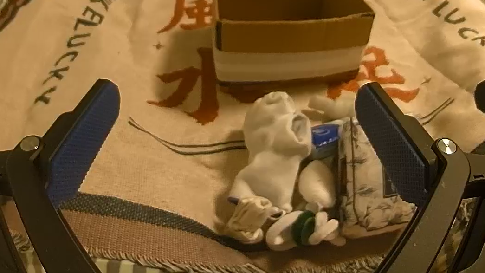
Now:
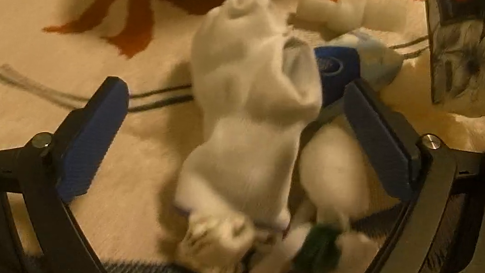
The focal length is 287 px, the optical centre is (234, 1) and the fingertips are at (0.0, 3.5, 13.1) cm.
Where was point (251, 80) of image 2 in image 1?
[275, 134]
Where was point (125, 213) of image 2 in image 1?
[199, 204]
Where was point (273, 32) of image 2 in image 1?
[288, 112]
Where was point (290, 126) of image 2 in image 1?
[293, 156]
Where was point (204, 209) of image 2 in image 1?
[246, 195]
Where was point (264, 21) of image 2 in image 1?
[284, 106]
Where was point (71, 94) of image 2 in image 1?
[167, 141]
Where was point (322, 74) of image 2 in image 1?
[314, 133]
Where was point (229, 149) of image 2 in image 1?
[261, 167]
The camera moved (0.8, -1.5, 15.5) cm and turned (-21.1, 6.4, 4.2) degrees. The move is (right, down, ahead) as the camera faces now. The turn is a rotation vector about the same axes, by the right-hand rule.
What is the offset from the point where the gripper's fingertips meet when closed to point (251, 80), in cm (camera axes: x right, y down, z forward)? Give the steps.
Same point in image 1: (275, 134)
Lens distortion: too large to triangulate
Depth by eye ≈ 13.6 cm
Right of the camera = (x - centre x) × depth / focal length = (251 - 234) × 13.6 / 287 = 0.8 cm
Down from the camera = (y - centre y) × depth / focal length = (80 - 1) × 13.6 / 287 = 3.7 cm
From the fingertips = (right, down, depth) - fingertips = (0.8, 3.7, 13.6) - (0.0, 3.5, 13.1) = (0.8, 0.2, 0.5) cm
If I closed now, would that point be between the fingertips? yes
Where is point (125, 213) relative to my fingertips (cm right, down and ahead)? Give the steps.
Same point in image 1: (199, 204)
Lens distortion: significant, but it mostly cancels in the depth
Without the rotation = (199, 204) rotated by (21.1, -6.4, -4.2) degrees = (183, 78)
Parallax in y = 78 - 213 = -135 px
Pixels from centre = 78 - 1 = 77 px
Depth = (focal length × move down - pixels from centre × move ahead) / parallax = (287 × (-1.5) - 77 × 15.5) / (-135) = (-430.5 - 1193.5) / (-135) = -1624 / (-135) = 12.0 cm
Right of the camera ≈ -6.1 cm
Down from the camera ≈ 11.9 cm
From the fingertips = (right, down, depth) - fingertips = (-6.1, 11.9, 12.0) - (0.0, 3.5, 13.1) = (-6.1, 8.4, -1.1) cm
If I closed now, would that point be between the fingertips? no
